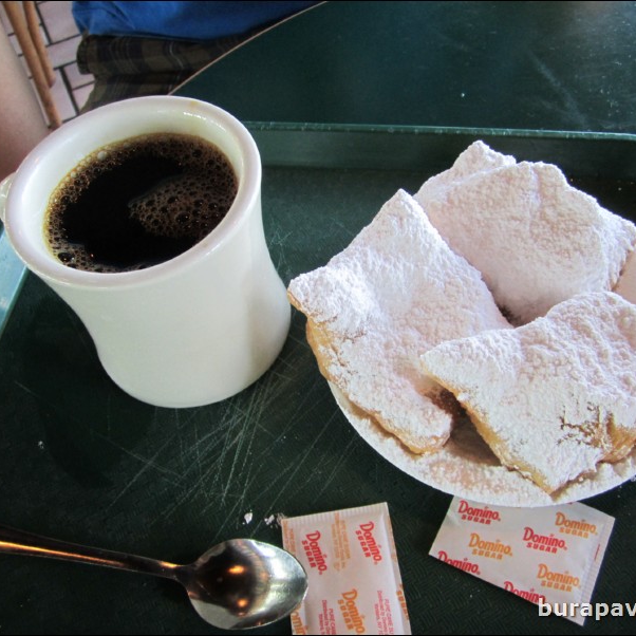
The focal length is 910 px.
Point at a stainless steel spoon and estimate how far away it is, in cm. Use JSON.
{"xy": [207, 580], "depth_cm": 34.2}
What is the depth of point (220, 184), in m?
0.34
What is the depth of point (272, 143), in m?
0.46
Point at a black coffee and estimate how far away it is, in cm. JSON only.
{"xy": [138, 203], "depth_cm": 34.5}
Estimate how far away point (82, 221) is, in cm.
33.9
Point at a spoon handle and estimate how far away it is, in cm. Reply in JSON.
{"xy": [43, 546], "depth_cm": 35.3}
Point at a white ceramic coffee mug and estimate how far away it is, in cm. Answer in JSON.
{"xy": [180, 295], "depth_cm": 31.6}
